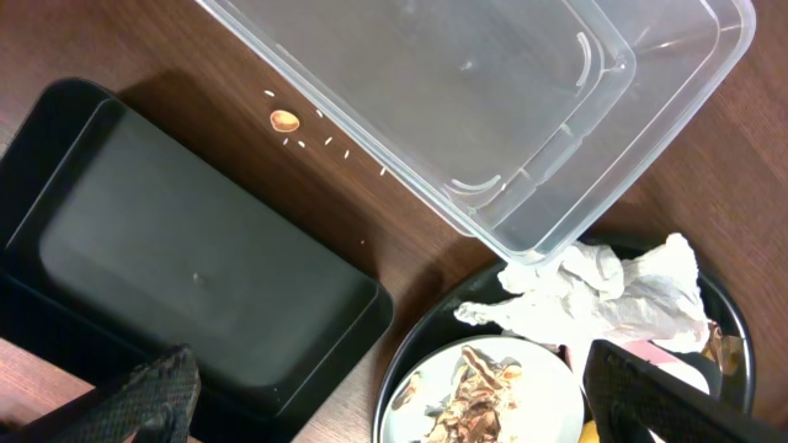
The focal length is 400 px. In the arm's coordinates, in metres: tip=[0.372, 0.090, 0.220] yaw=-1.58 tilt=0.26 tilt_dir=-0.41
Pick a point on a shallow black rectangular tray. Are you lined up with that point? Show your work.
Shallow black rectangular tray: pixel (154, 262)
Spot straight below the gripper: (364, 202)
Gap right in the picture ≈ -0.166 m
Gap up in the picture ≈ -0.046 m
Picture right, in the arm's axes = (cos(yaw), sin(yaw)) = (cos(-1.58), sin(-1.58)) = (-0.009, -1.000)
Picture up, in the arm's axes = (-sin(yaw), cos(yaw)) = (1.000, -0.009)
Move = gap right × picture right + gap up × picture up = -0.166 × (-0.009, -1.000) + (-0.046) × (1.000, -0.009) = (-0.045, 0.166) m
Goal = tip + move = (0.372, 0.090) + (-0.045, 0.166) = (0.327, 0.256) m
Length of the move = √((-0.045)² + 0.166²) = 0.172 m
Lined up (within 0.02 m)? 0.172 ≥ 0.02, so no
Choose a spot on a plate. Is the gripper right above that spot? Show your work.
Plate: pixel (550, 411)
Spot straight below the gripper: (364, 202)
Gap right in the picture ≈ 0.169 m
Gap up in the picture ≈ -0.195 m
Picture right, in the arm's axes = (cos(yaw), sin(yaw)) = (cos(-1.58), sin(-1.58)) = (-0.009, -1.000)
Picture up, in the arm's axes = (-sin(yaw), cos(yaw)) = (1.000, -0.009)
Move = gap right × picture right + gap up × picture up = 0.169 × (-0.009, -1.000) + (-0.195) × (1.000, -0.009) = (-0.197, -0.167) m
Goal = tip + move = (0.372, 0.090) + (-0.197, -0.167) = (0.175, -0.077) m
Length of the move = √((-0.197)² + (-0.167)²) = 0.258 m
Lined up (within 0.02 m)? 0.258 ≥ 0.02, so no
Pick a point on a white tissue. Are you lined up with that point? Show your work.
White tissue: pixel (595, 297)
Spot straight below the gripper: (364, 202)
Gap right in the picture ≈ 0.181 m
Gap up in the picture ≈ -0.071 m
Picture right, in the arm's axes = (cos(yaw), sin(yaw)) = (cos(-1.58), sin(-1.58)) = (-0.009, -1.000)
Picture up, in the arm's axes = (-sin(yaw), cos(yaw)) = (1.000, -0.009)
Move = gap right × picture right + gap up × picture up = 0.181 × (-0.009, -1.000) + (-0.071) × (1.000, -0.009) = (-0.073, -0.180) m
Goal = tip + move = (0.372, 0.090) + (-0.073, -0.180) = (0.299, -0.090) m
Length of the move = √((-0.073)² + (-0.180)²) = 0.194 m
Lined up (within 0.02 m)? 0.194 ≥ 0.02, so no
